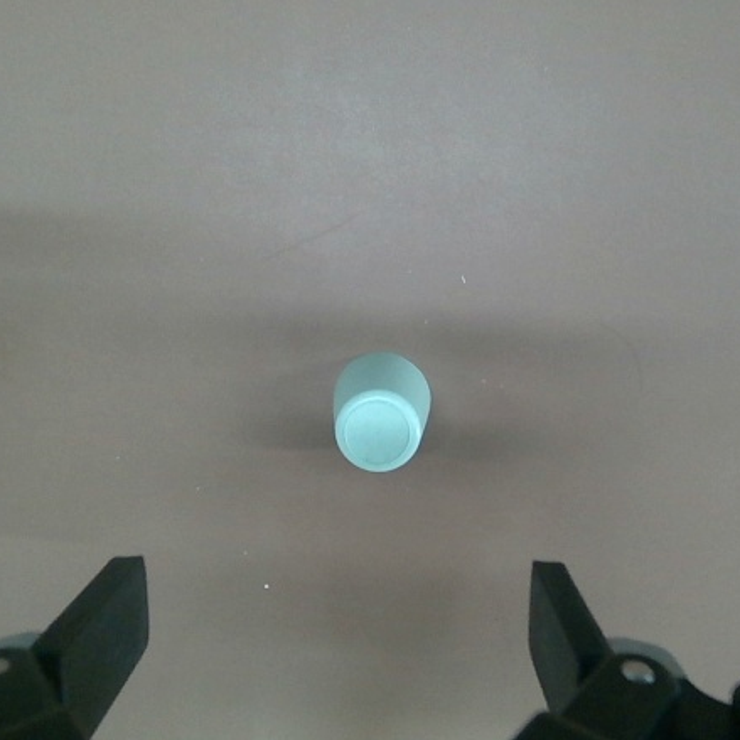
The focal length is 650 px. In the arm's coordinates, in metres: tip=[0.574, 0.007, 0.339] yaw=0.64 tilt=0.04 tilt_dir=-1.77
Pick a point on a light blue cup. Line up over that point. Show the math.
Light blue cup: at (381, 396)
Going straight down, the gripper lands at: (383, 356)
Offset right in the picture: about 0.001 m
Offset up in the picture: about -0.015 m
Picture right, in the arm's axes = (cos(yaw), sin(yaw)) = (cos(0.64), sin(0.64)) = (0.802, 0.597)
Picture up, in the arm's axes = (-sin(yaw), cos(yaw)) = (-0.597, 0.802)
Move = offset right * picture right + offset up * picture up = 0.001 * (0.802, 0.597) + (-0.015) * (-0.597, 0.802) = (0.010, -0.011) m
New position = tip + move = (0.574, 0.007) + (0.010, -0.011) = (0.584, -0.004) m
Length of the move = sqrt(0.010^2 + (-0.011)^2) = 0.015 m
Lined up before moving (within 0.02 m)? 0.015 < 0.02, so yes
